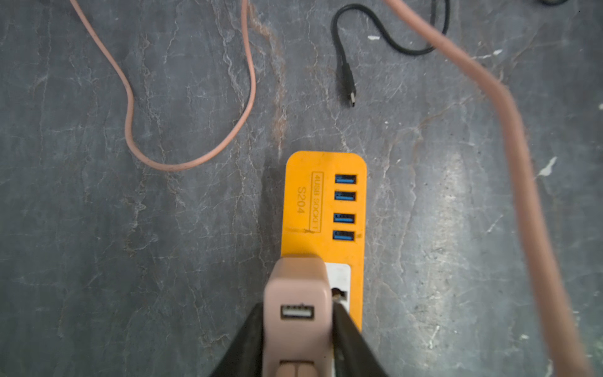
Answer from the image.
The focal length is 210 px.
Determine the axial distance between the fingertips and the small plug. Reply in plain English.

11.0 centimeters.

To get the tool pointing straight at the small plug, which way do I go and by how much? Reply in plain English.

Adjust 3.8 centimeters to the right and 8.8 centimeters up.

